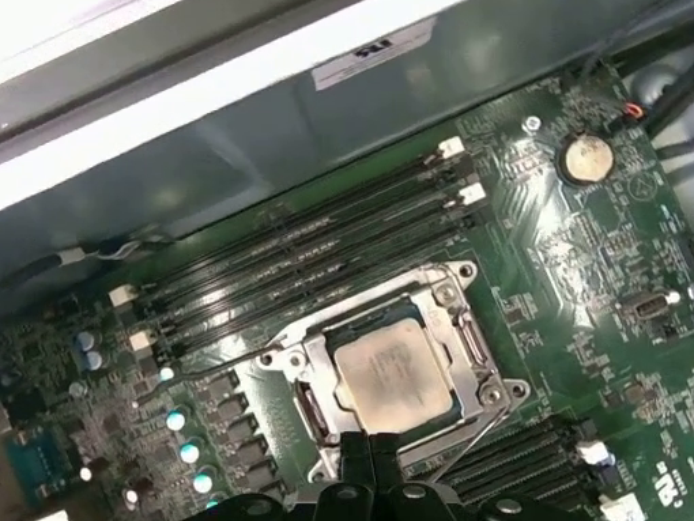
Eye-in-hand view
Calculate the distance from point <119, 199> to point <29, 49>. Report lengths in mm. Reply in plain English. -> Measured in 3D, the distance from point <119, 199> to point <29, 49> is 162 millimeters.
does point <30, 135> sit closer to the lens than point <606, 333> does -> yes
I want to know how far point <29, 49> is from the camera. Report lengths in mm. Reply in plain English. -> The scene depth at point <29, 49> is 259 millimeters.
